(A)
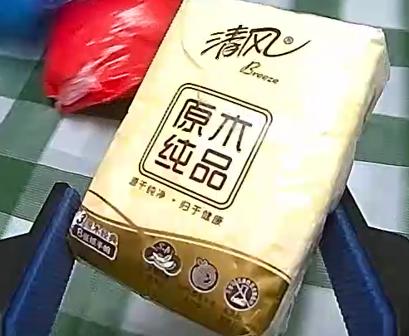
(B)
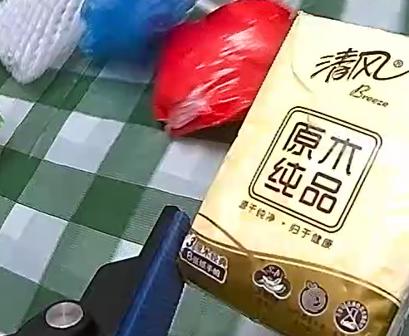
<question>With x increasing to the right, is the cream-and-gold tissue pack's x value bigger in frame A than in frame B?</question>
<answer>no</answer>
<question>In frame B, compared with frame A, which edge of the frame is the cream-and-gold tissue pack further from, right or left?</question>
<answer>left</answer>
